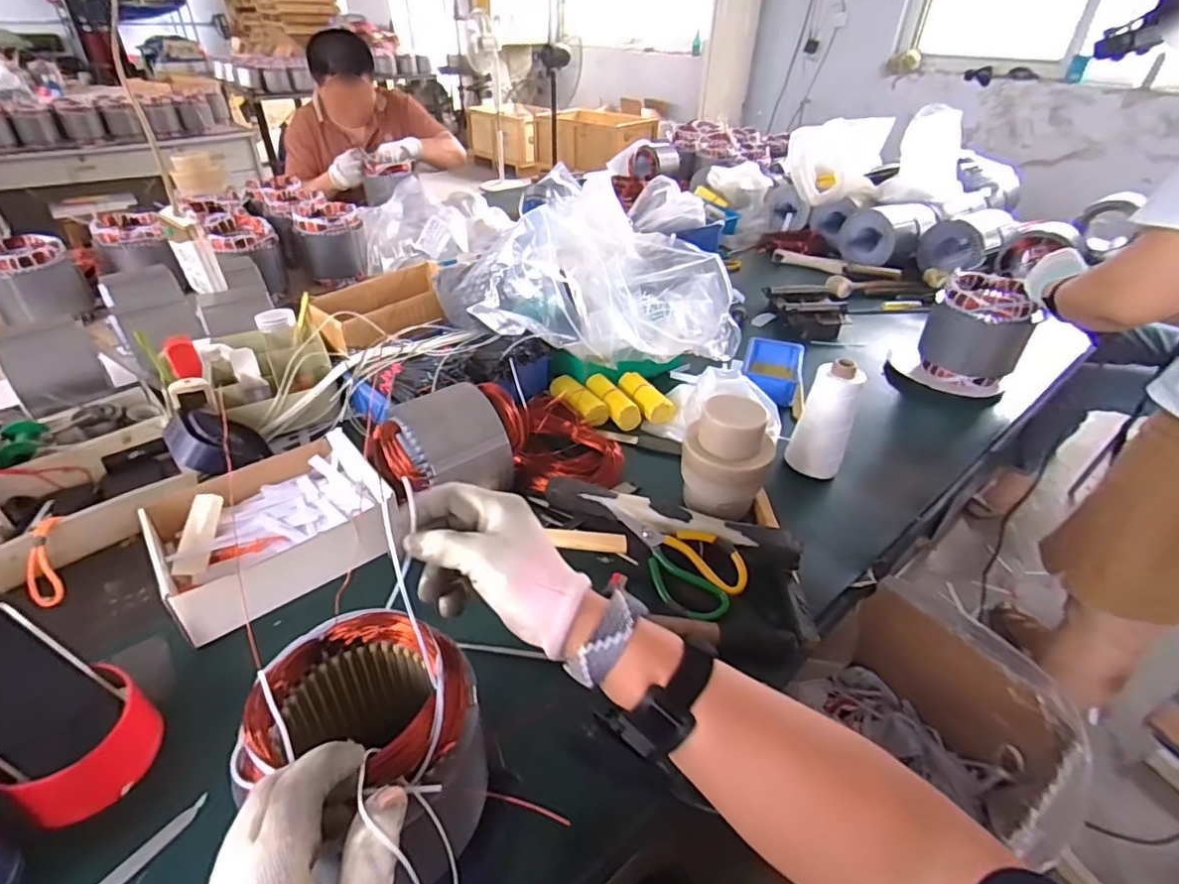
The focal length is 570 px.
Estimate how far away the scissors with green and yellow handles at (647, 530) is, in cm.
67.6
